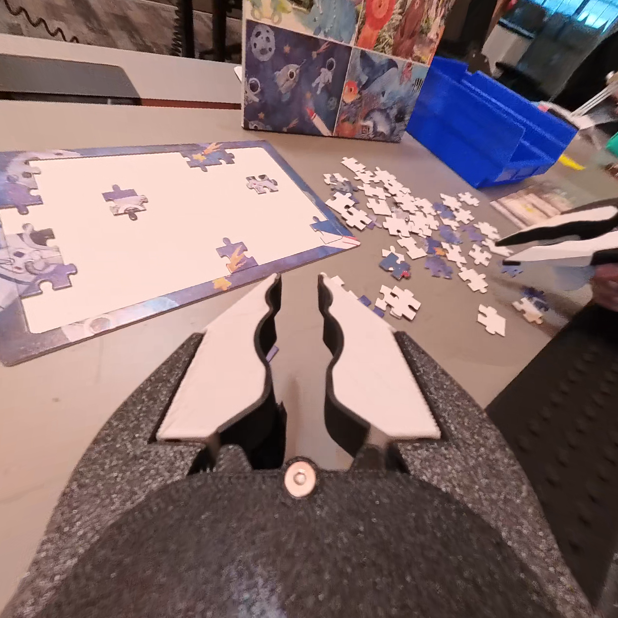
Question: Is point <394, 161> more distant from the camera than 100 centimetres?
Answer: No

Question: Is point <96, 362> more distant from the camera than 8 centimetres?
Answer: Yes

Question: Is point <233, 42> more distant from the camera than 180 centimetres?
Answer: Yes

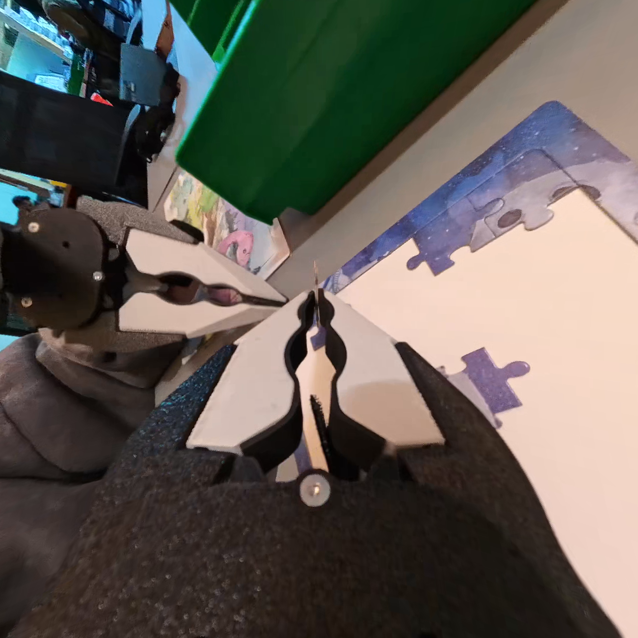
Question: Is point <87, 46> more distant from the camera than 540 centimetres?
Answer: No

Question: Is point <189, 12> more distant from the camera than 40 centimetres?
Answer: No

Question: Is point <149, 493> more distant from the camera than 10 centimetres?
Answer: No

